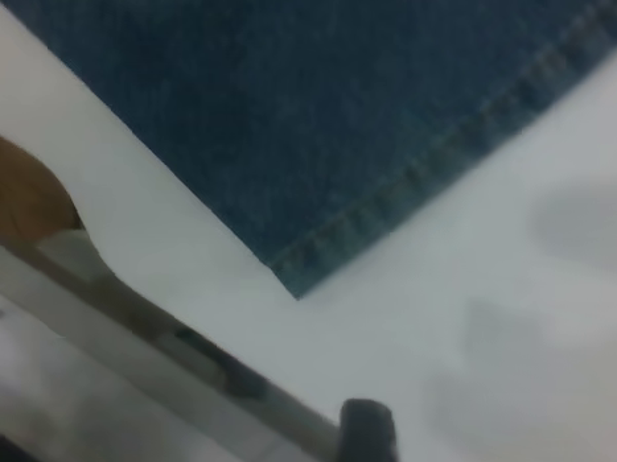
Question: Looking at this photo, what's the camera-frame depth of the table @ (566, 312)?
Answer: It's roughly 290 millimeters from the lens.

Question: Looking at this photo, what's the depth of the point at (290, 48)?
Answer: It's roughly 303 millimeters from the lens.

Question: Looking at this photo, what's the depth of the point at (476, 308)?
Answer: It's roughly 298 millimeters from the lens.

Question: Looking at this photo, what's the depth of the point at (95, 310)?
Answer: It's roughly 691 millimeters from the lens.

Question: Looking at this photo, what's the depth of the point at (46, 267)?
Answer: It's roughly 718 millimeters from the lens.

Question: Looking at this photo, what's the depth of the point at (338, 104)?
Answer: It's roughly 301 millimeters from the lens.

